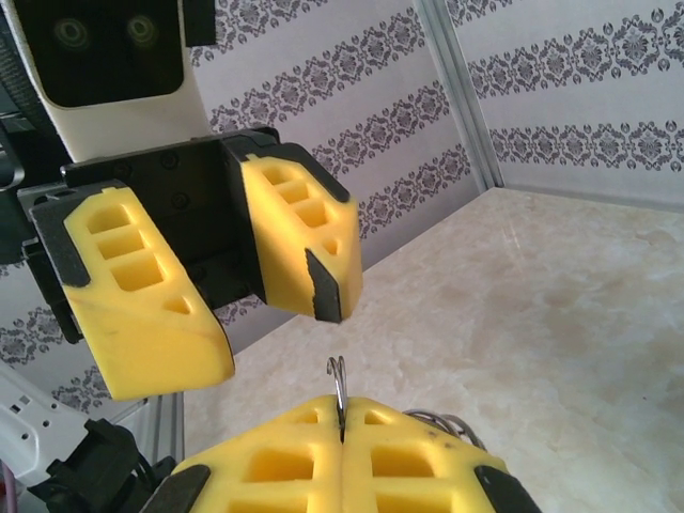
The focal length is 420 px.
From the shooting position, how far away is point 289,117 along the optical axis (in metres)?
0.73

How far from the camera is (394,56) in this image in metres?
0.77

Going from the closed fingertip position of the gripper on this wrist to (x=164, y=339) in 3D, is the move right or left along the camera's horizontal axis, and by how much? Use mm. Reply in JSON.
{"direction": "left", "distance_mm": 41}

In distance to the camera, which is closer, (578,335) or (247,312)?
(578,335)

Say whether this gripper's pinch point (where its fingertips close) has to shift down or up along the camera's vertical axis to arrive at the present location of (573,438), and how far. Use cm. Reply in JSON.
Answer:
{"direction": "down", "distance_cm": 11.6}

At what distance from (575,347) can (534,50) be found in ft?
1.52

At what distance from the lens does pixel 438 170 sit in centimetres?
85.8

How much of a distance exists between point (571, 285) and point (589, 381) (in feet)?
0.50

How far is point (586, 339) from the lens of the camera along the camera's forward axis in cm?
43.3

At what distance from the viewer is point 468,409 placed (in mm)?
427

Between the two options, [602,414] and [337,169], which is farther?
[337,169]

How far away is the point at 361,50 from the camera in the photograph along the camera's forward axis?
2.435 ft

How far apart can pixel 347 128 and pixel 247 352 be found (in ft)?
1.45

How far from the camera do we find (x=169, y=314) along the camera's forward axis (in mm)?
95

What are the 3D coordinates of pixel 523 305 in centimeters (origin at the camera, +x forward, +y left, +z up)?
(52.1, -22.5, -5.5)

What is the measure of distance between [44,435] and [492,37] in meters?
0.81

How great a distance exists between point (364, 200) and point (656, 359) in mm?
544

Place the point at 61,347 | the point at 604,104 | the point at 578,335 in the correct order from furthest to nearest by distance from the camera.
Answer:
the point at 61,347, the point at 604,104, the point at 578,335

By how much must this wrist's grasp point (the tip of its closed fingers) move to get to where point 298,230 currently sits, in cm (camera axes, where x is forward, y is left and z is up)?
(3.0, 1.3, 4.4)

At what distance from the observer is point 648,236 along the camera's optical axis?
519 millimetres

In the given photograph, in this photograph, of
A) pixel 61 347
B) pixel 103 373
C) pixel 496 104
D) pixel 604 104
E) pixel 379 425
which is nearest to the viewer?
pixel 379 425

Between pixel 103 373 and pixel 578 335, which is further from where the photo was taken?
pixel 578 335

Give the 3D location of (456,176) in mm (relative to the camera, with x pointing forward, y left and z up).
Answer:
(875, -239, 175)

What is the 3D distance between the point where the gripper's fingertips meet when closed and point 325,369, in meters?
0.52

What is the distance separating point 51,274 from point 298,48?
0.67 metres

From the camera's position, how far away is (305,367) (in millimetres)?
623

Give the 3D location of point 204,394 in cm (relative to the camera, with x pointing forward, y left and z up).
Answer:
(68.4, 22.5, -21.9)
